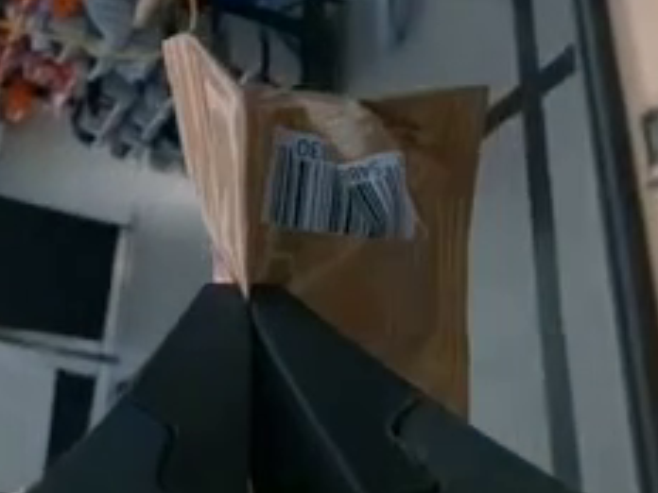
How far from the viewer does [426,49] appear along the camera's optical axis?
2.948 meters

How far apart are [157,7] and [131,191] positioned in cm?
271.6

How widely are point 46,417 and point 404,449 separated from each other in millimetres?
5436

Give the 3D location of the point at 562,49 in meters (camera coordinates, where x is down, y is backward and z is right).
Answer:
(-0.480, -2.312, 0.548)

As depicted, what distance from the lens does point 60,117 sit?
3.834 meters

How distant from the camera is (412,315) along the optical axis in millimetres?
126

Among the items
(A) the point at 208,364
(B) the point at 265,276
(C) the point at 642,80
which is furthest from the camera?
(C) the point at 642,80

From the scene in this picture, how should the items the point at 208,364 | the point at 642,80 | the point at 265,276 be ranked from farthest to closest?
the point at 642,80 → the point at 265,276 → the point at 208,364

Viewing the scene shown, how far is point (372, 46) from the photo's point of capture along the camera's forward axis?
3.322 metres

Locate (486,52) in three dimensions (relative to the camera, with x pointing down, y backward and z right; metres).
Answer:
(-0.543, -2.629, 0.422)

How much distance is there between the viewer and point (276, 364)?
0.085 metres

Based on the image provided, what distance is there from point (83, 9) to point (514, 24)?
4.987 feet

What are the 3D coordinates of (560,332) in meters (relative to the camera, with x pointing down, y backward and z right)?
(0.179, -2.096, 0.476)

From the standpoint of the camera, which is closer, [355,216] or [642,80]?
[355,216]

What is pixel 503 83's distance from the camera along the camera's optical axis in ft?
8.270

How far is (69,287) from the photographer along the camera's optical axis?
5.489 metres

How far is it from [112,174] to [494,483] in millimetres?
5750

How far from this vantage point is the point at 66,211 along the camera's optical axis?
5586 millimetres

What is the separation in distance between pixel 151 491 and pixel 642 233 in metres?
0.630

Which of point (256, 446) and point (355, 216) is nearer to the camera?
point (256, 446)

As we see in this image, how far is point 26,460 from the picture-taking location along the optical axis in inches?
197.62

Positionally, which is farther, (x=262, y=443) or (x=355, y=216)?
(x=355, y=216)

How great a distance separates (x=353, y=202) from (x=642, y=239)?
22.33 inches
